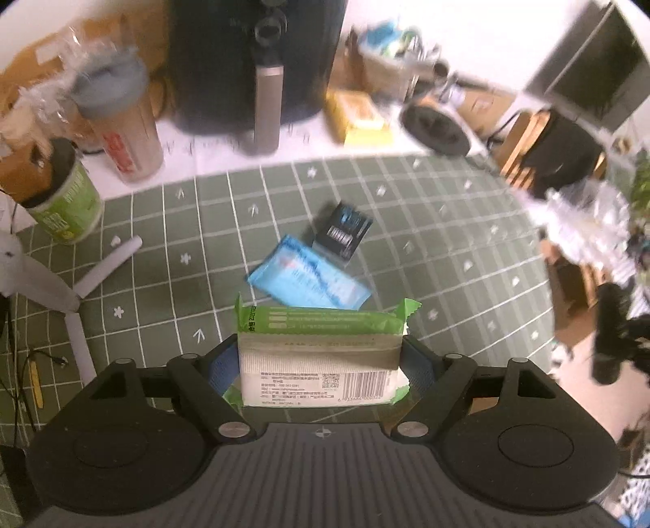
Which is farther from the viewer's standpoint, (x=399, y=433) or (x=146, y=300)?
(x=146, y=300)

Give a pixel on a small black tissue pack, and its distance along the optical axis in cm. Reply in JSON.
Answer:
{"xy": [343, 232], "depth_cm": 36.9}

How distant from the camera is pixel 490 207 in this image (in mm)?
490

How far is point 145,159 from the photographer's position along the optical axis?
331mm

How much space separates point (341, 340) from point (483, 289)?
14.97 inches

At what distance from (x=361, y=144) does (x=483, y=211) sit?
0.25 metres

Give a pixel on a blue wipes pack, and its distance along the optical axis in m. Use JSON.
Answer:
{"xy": [308, 280], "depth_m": 0.344}

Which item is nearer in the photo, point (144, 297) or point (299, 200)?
point (144, 297)

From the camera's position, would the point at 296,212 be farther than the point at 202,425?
Yes

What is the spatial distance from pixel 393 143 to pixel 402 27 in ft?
0.76

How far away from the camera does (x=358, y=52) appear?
40.2 centimetres

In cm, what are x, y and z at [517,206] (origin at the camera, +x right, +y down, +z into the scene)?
(39.7, -13.0, 51.2)

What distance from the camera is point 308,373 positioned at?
0.401 ft

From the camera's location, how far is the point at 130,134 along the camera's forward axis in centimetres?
27.7

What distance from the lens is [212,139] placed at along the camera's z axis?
422mm

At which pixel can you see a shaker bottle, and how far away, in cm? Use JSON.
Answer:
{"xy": [121, 125], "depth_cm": 25.6}

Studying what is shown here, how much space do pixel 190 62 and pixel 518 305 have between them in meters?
0.60

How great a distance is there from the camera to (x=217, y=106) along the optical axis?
363mm

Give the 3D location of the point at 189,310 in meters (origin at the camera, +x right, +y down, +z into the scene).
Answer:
(-0.152, 0.047, 0.322)

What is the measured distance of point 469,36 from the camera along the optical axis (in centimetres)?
63.6

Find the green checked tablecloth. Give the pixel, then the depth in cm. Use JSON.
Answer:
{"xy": [427, 228], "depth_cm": 43.5}
